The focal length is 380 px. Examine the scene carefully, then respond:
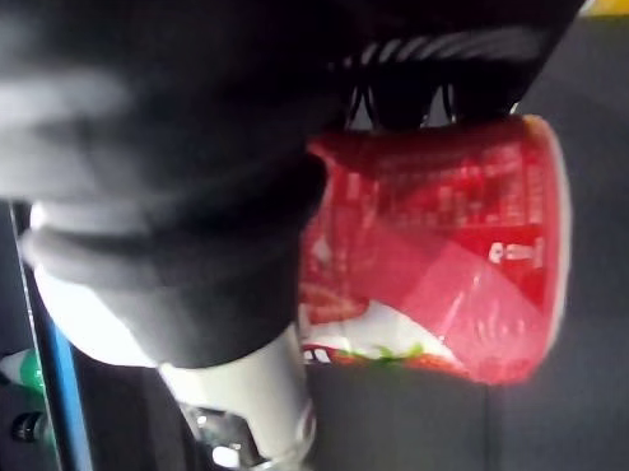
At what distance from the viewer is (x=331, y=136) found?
9.5cm

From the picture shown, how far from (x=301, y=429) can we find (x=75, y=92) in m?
0.08

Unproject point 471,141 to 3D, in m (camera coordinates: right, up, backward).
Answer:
(0.034, 0.020, -0.084)

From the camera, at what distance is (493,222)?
0.260ft

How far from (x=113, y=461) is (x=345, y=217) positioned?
0.14m

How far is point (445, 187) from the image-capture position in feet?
0.27

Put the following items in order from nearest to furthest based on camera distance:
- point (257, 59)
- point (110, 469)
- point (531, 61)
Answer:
point (257, 59) → point (531, 61) → point (110, 469)

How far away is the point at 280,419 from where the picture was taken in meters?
0.08

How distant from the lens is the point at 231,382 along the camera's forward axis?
7.3 cm

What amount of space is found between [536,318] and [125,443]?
0.16m

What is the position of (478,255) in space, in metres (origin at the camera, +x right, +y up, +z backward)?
(0.035, -0.004, -0.080)

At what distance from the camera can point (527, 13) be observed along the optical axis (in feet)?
0.21

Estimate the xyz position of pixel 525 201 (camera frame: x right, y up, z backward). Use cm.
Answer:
(4.3, 0.7, -7.8)

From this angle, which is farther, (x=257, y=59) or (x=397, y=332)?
(x=397, y=332)

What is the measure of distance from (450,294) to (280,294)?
0.126 ft

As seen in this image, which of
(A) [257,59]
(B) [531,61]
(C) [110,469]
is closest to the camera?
(A) [257,59]

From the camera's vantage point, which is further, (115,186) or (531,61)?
(531,61)

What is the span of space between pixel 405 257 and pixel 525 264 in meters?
0.02

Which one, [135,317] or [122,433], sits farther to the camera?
[122,433]

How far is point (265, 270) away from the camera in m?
0.06

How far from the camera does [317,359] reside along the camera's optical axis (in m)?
0.09

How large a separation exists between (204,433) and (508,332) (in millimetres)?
68

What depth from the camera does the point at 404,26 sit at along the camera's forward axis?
67mm
